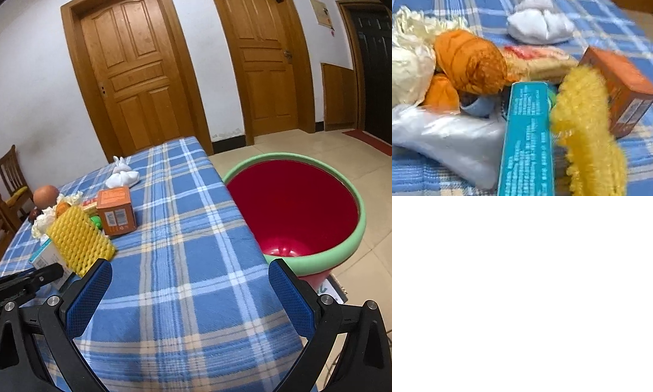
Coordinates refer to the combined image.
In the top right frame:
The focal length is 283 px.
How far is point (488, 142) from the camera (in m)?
0.146
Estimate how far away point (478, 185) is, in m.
0.154
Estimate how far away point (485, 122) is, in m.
0.150
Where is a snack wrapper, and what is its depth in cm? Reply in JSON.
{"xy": [539, 62], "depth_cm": 19.7}
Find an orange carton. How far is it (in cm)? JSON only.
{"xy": [619, 89], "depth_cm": 16.8}
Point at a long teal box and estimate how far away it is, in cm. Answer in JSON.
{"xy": [527, 149], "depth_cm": 11.0}
